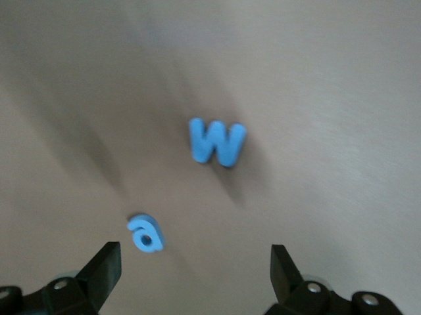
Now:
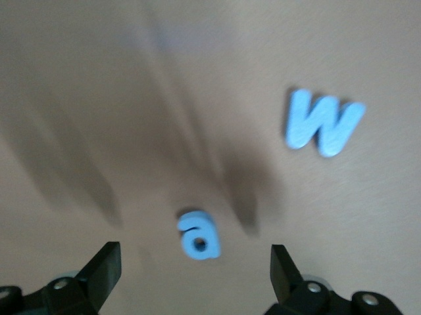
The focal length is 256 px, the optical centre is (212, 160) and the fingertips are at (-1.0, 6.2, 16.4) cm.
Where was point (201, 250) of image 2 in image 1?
[147, 244]
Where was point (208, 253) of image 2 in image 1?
[153, 247]
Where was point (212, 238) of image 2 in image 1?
[155, 236]
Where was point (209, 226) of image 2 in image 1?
[150, 225]
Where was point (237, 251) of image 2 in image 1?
[177, 244]
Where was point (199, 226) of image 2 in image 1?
[145, 227]
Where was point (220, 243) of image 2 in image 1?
[162, 239]
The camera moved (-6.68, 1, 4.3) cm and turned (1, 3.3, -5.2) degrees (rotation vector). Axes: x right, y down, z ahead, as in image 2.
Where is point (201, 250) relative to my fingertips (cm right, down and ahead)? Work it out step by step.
Same point in image 1: (147, 244)
Lens distortion: small
With the camera's turn undone = (147, 244) rotated by (-1, -3.3, 5.2) degrees = (123, 243)
Parallax in x = 123 - 201 = -78 px
Pixels from centre = 123 - 212 = -89 px
Depth = (focal length × move right - pixels from centre × move ahead) / parallax = (256 × (-6.68) - (-89) × 4.3) / (-78) = (-1710.08 - (-382.7)) / (-78) = -1327.38 / (-78) = 17.0 cm
Right of the camera = (x - centre x) × depth / focal length = (201 - 212) × 17.0 / 256 = -0.7 cm
Down from the camera = (y - centre y) × depth / focal length = (250 - 160) × 17.0 / 256 = 6.0 cm
Offset = (right, down, depth) - fingertips = (-0.7, 6.0, 17.0) - (-1.0, 6.2, 16.4) = (0.3, -0.2, 0.6) cm
Is that point where the fingertips would close? maybe
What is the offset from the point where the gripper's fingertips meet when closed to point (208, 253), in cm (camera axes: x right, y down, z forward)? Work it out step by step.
Same point in image 1: (153, 247)
Lens distortion: small
With the camera's turn undone = (153, 247) rotated by (-1, -3.3, 5.2) degrees = (129, 247)
Parallax in x = 129 - 208 = -79 px
Pixels from centre = 129 - 212 = -83 px
Depth = (focal length × move right - pixels from centre × move ahead) / parallax = (256 × (-6.68) - (-83) × 4.3) / (-79) = (-1710.08 - (-356.9)) / (-79) = -1353.18 / (-79) = 17.1 cm
Right of the camera = (x - centre x) × depth / focal length = (208 - 212) × 17.1 / 256 = -0.3 cm
Down from the camera = (y - centre y) × depth / focal length = (253 - 160) × 17.1 / 256 = 6.2 cm
Offset = (right, down, depth) - fingertips = (-0.3, 6.2, 17.1) - (-1.0, 6.2, 16.4) = (0.7, 0.0, 0.7) cm
Is that point where the fingertips would close? maybe
